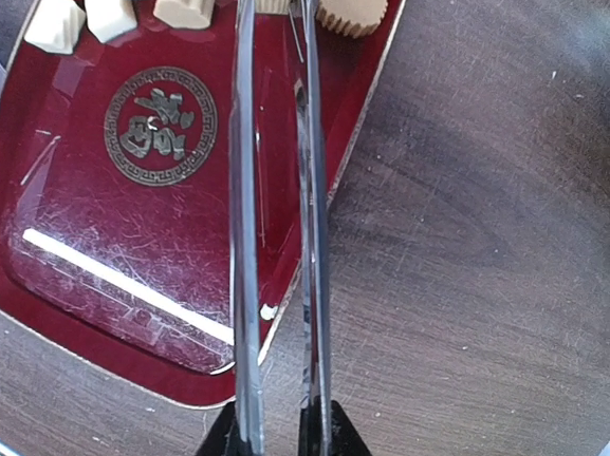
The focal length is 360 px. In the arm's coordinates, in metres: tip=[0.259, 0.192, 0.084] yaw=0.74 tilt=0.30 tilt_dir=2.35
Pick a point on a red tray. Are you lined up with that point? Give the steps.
Red tray: pixel (100, 229)
Spot straight below the gripper: (283, 321)
Offset right in the picture ≈ -0.088 m
Offset up in the picture ≈ 0.046 m
Picture right, in the arm's axes = (cos(yaw), sin(yaw)) = (cos(0.74), sin(0.74)) = (0.738, 0.674)
Picture up, in the arm's axes = (-sin(yaw), cos(yaw)) = (-0.674, 0.738)
Move = offset right × picture right + offset up × picture up = -0.088 × (0.738, 0.674) + 0.046 × (-0.674, 0.738) = (-0.096, -0.025) m
Target = tip + move = (0.259, 0.192) + (-0.096, -0.025) = (0.163, 0.167) m
Length of the move = √((-0.096)² + (-0.025)²) = 0.099 m
Lined up (within 0.02 m)? 0.099 ≥ 0.02, so no
